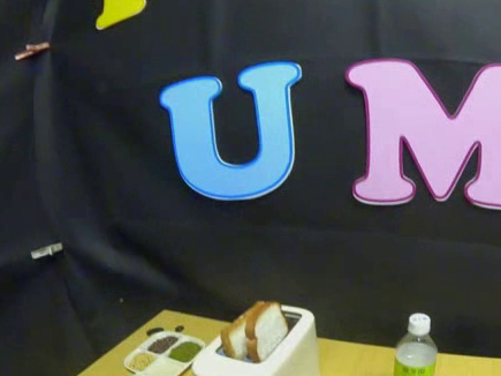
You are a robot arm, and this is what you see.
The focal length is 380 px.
I want to know how far the surface at (90, 222) is from the camera. 112.3 centimetres
I want to know how far the surface at (208, 111) is from the camera. 84.1 centimetres
I want to know how far the surface at (30, 121) is from the camera. 111.7 centimetres
I want to know how far the surface at (266, 248) is from the camera. 84.4 centimetres
